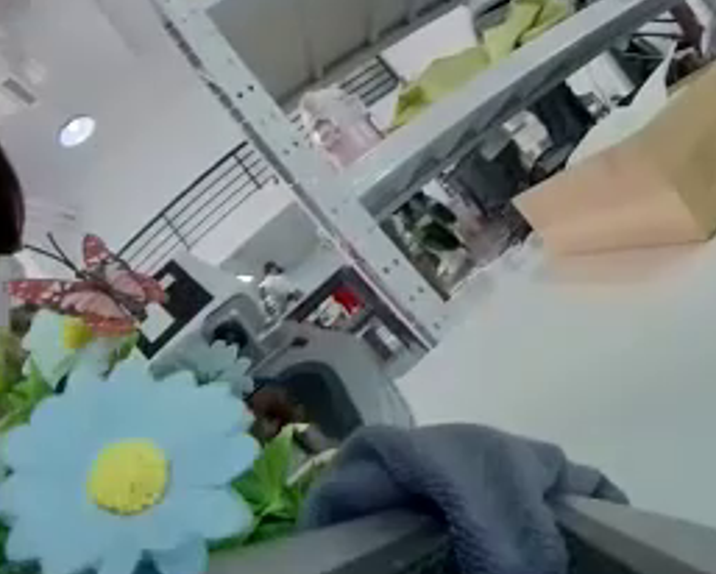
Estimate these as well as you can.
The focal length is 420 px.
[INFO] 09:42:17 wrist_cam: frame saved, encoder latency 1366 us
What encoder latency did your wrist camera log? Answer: 1366 us
Quick one: depth of the cloth at (461, 497)? Answer in a sentence. Answer: The cloth at (461, 497) sits about 8.3 cm away.
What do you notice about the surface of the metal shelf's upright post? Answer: It has a row of small holes running along its length.
Tell me how far into the scene the spot at pixel (266, 123) sits, measured from the camera. Tell me briefly. Answer: 68.0 cm or so.
Give the depth of the spot at pixel (658, 90) relative to the camera. Tell me briefly. Answer: 23.5 cm from the camera.
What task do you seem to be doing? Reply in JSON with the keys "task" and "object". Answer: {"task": "handling a cloth with the gripper", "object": "dark grey-blue cloth"}
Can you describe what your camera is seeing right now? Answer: A tilted indoor view shows a gripper holding a dark grey-blue cloth over a white surface, with a light blue artificial flower and a butterfly decoration on the left and metal shelving behind.
